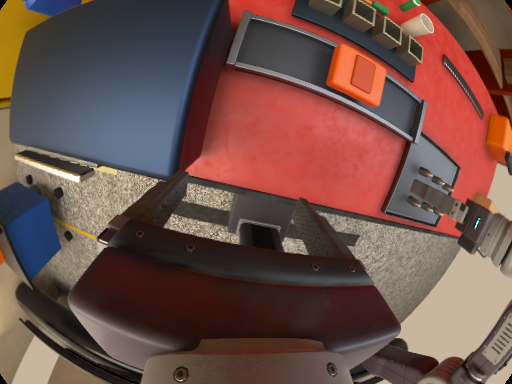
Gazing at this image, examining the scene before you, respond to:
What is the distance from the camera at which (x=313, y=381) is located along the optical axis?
0.022 metres

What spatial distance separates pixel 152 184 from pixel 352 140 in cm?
135.6

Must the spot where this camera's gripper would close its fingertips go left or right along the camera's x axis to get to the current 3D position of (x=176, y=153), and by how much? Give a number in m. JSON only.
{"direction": "left", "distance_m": 0.091}

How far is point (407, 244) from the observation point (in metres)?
1.763

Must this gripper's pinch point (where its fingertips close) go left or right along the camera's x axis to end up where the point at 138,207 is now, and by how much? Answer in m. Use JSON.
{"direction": "left", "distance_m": 0.054}

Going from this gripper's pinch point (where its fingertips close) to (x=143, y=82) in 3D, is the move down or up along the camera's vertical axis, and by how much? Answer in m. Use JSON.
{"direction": "up", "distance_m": 0.146}

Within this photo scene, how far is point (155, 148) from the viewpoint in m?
0.221

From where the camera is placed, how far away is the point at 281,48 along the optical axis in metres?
0.306

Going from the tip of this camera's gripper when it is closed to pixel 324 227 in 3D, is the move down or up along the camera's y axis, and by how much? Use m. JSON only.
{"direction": "down", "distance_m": 0.023}

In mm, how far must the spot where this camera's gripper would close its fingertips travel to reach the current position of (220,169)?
251

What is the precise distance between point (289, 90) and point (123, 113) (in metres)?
0.323

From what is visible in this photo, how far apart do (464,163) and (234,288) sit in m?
1.026

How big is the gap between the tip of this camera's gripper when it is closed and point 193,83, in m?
0.155

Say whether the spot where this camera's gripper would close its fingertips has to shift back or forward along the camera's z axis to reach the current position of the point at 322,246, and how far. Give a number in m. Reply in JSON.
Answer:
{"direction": "back", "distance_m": 0.063}

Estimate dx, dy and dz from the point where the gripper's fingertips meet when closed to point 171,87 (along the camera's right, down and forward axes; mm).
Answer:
(-92, -133, 9)

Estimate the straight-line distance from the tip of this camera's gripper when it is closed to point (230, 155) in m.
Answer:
0.245

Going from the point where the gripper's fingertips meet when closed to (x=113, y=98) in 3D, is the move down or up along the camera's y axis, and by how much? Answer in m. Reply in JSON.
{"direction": "up", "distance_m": 0.133}

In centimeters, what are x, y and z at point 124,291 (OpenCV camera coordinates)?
(-3.5, 2.7, 3.7)

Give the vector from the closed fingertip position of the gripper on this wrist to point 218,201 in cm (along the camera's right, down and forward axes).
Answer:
(-26.4, 6.7, 119.7)

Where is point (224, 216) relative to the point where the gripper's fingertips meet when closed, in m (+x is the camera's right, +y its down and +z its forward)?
(-0.227, 0.183, 1.240)
